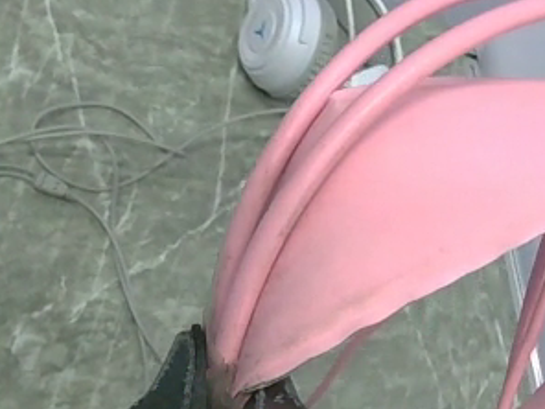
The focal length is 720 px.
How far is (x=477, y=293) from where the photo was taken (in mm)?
823

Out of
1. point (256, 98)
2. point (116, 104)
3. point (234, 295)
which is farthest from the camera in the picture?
point (256, 98)

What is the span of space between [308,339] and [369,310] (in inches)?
0.42

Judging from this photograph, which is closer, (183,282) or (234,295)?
(234,295)

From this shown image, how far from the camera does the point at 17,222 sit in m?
0.545

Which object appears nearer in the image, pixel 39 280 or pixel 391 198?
pixel 391 198

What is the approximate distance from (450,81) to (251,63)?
567 mm

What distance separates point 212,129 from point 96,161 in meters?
0.126

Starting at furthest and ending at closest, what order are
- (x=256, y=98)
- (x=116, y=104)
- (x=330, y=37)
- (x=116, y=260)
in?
(x=256, y=98) → (x=330, y=37) → (x=116, y=104) → (x=116, y=260)

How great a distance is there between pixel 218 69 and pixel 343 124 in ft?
1.967

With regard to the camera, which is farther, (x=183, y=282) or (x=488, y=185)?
(x=183, y=282)

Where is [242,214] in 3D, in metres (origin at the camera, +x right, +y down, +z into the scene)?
(-0.005, 0.002, 0.131)

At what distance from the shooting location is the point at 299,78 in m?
0.678

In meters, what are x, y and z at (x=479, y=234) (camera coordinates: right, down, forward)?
(0.034, 0.005, 0.119)

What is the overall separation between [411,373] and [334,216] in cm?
63.3

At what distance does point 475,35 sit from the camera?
0.447ft

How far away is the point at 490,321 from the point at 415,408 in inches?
6.70

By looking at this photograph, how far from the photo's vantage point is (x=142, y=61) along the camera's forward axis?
2.181ft

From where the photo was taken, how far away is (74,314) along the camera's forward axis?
0.544 metres

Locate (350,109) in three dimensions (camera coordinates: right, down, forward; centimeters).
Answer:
(1.4, -1.7, 13.0)

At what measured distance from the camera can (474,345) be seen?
2.586 ft

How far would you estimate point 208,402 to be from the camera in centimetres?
10.4

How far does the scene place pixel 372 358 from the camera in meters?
0.698
